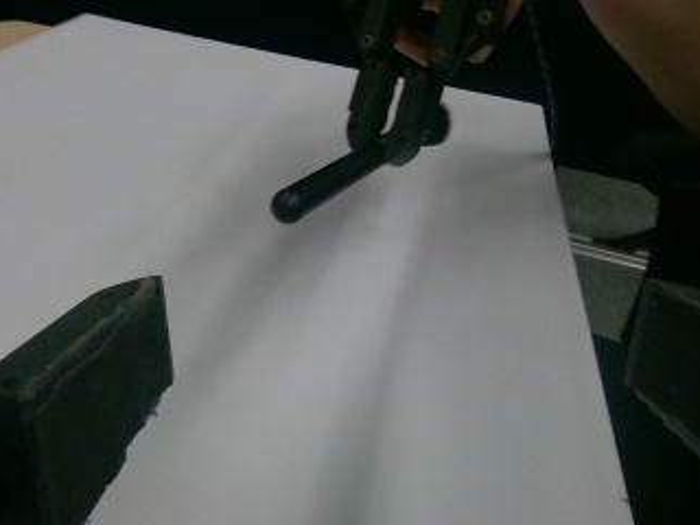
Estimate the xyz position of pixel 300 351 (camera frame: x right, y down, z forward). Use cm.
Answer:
(-2.4, 4.4, 23.6)

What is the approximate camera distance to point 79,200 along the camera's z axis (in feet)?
0.969

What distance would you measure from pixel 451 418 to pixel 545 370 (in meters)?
0.063

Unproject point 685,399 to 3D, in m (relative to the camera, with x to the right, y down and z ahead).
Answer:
(0.055, 0.023, 0.077)

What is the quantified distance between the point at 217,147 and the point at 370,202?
0.408 feet

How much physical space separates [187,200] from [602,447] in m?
0.271

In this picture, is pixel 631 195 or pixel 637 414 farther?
pixel 631 195

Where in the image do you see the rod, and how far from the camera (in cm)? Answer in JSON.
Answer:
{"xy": [324, 187], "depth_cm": 16.6}

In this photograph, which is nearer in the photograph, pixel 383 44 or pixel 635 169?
pixel 383 44

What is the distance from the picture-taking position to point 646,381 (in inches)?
3.33

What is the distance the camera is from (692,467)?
295 millimetres

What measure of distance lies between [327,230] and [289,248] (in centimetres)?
3.0

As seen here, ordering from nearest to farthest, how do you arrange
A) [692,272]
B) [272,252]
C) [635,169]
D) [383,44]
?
[383,44] → [272,252] → [635,169] → [692,272]

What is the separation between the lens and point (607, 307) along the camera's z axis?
3.353ft

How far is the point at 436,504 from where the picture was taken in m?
0.191

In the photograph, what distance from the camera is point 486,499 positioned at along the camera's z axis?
0.636 feet

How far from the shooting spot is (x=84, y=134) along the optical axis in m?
0.348

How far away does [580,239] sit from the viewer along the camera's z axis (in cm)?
115.7
